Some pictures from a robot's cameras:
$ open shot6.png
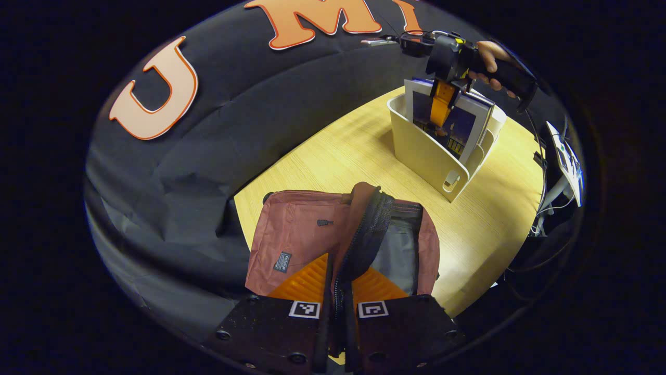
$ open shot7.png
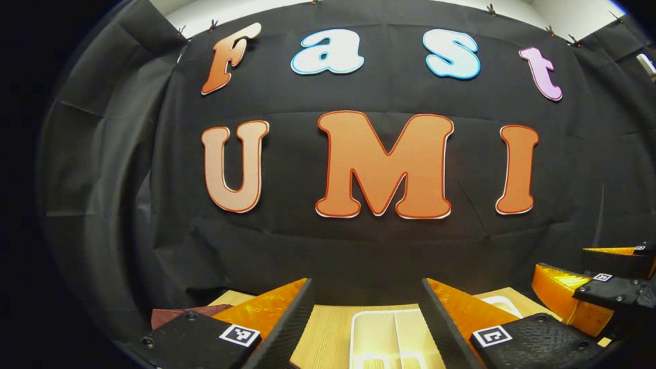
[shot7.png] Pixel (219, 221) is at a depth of 73.3 cm.
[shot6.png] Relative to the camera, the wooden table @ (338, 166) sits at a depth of 51.3 cm.
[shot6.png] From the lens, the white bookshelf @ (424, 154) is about 32.5 cm away.
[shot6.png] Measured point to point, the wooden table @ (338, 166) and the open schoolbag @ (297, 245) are 29.6 cm apart.
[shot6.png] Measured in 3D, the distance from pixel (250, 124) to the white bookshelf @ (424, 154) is 46.5 cm.
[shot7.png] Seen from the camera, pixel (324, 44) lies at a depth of 59.2 cm.
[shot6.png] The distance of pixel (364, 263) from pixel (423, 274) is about 24.3 cm.
